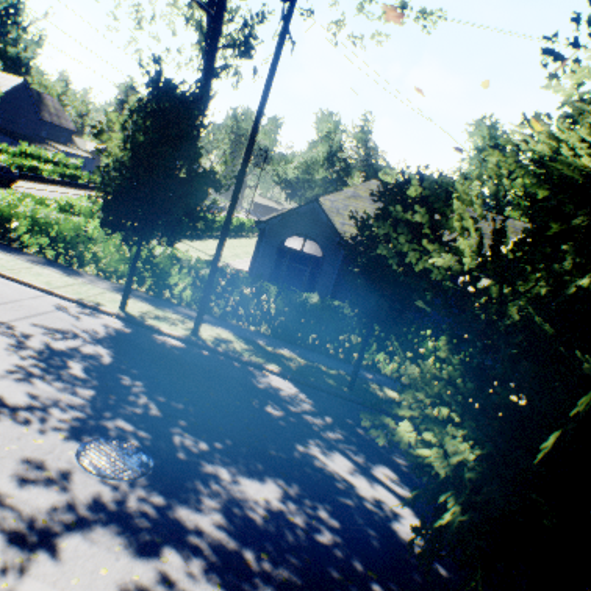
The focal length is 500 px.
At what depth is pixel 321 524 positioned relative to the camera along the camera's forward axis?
7886mm

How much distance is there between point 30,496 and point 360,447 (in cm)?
663

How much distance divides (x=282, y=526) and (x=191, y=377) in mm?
4992

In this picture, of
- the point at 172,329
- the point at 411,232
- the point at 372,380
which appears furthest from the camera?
the point at 372,380

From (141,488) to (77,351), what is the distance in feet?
16.2

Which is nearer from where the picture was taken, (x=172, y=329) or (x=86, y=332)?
(x=86, y=332)

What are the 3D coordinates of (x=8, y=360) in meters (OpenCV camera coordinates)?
(-5.56, 1.23, 9.60)

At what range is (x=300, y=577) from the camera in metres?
6.64

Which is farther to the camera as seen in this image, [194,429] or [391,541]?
[194,429]

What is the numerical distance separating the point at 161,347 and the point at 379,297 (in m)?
5.73

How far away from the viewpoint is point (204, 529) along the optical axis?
687cm

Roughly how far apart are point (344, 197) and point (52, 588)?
2600cm

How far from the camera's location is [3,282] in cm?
1413

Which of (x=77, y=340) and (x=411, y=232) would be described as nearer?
(x=77, y=340)

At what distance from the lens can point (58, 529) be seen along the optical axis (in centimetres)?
601

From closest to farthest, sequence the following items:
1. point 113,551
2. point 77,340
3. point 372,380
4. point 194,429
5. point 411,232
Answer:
point 113,551 → point 194,429 → point 77,340 → point 411,232 → point 372,380

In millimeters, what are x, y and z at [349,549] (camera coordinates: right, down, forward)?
(735, 3539, 7543)

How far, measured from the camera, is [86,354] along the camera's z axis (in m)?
11.1

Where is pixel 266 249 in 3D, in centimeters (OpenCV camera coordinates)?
(-156, -249, 2598)

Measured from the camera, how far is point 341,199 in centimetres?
2900

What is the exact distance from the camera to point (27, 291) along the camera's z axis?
13984 mm

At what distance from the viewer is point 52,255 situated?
17.5 metres

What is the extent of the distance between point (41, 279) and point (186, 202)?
5.37m
